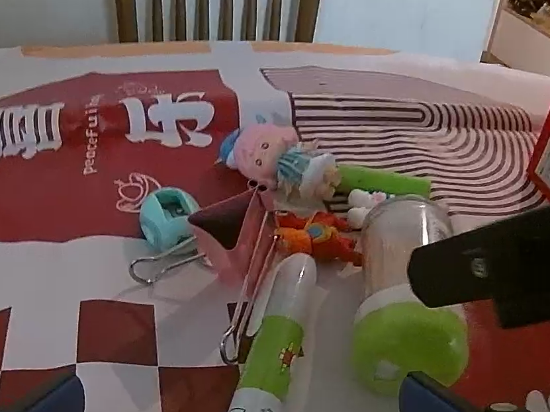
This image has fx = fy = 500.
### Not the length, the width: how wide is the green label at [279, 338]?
1.7 centimeters

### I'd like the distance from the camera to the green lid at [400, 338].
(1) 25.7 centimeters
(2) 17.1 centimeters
2

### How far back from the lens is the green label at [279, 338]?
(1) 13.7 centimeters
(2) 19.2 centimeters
2

